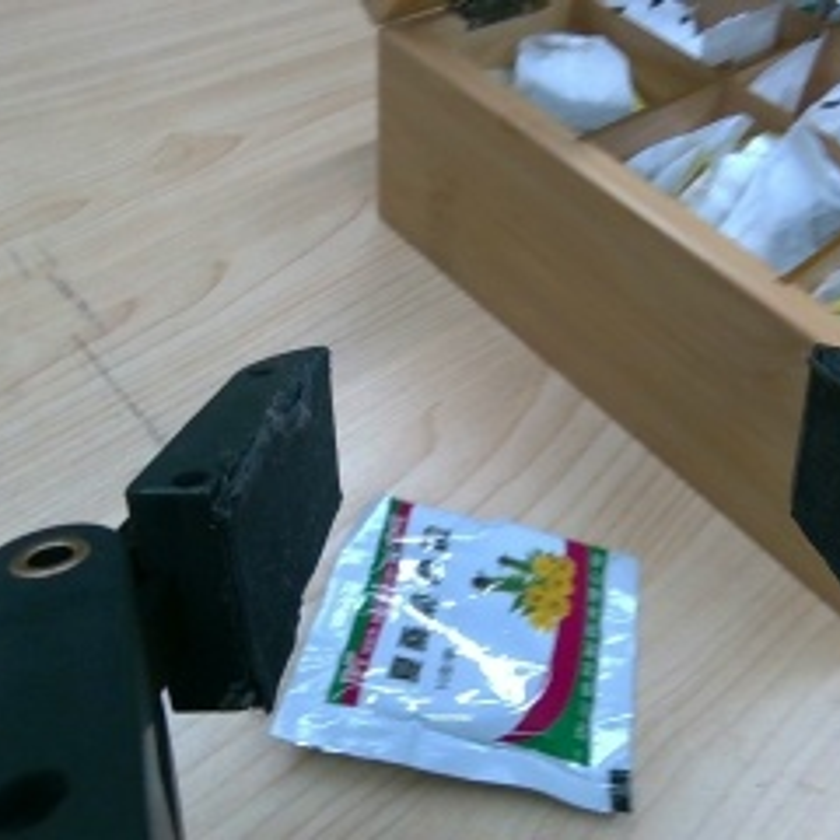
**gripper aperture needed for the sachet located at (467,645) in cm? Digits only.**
8.2

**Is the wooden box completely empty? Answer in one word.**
No

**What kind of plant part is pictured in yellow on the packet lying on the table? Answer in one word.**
Flowers

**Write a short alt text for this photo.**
A shiny packet lies on a wooden table between black gripper fingers, beside an open wooden box with compartments.

